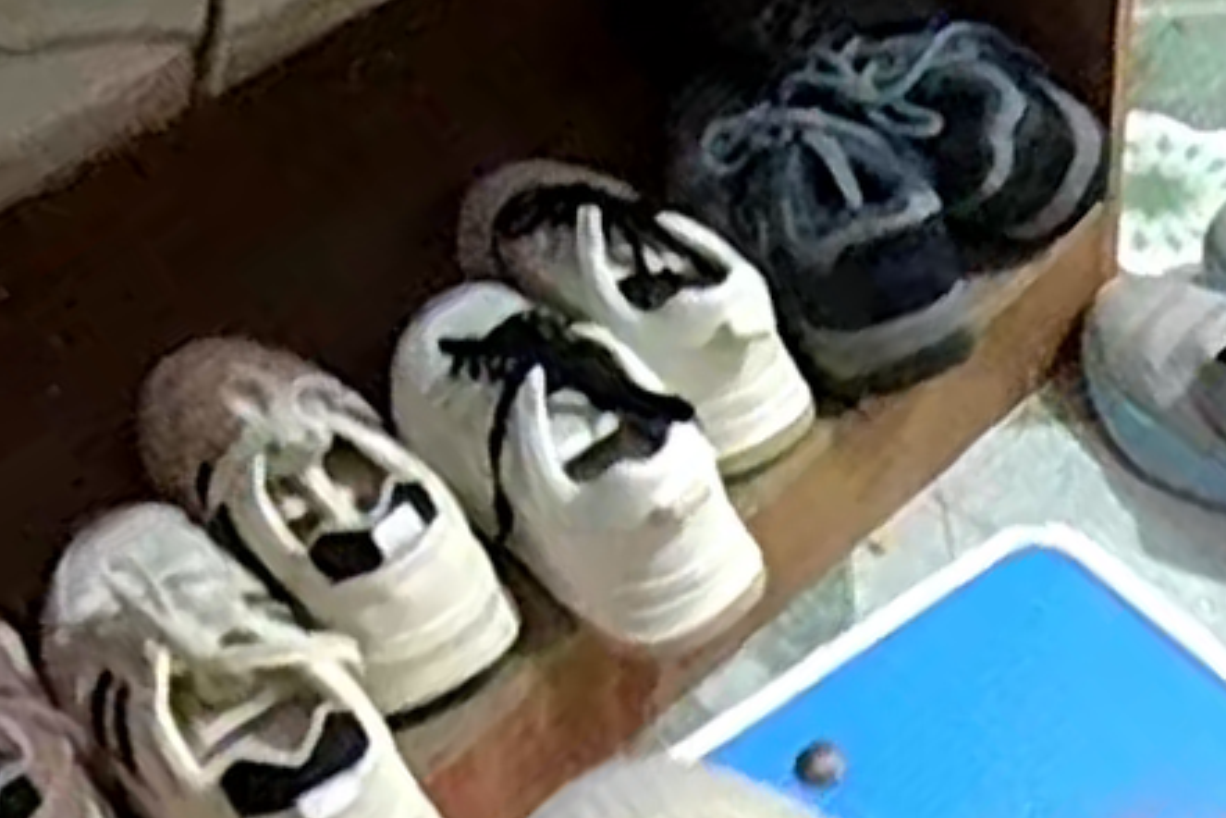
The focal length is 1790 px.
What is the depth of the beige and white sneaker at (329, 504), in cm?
81.7
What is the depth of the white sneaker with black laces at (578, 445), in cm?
84.5
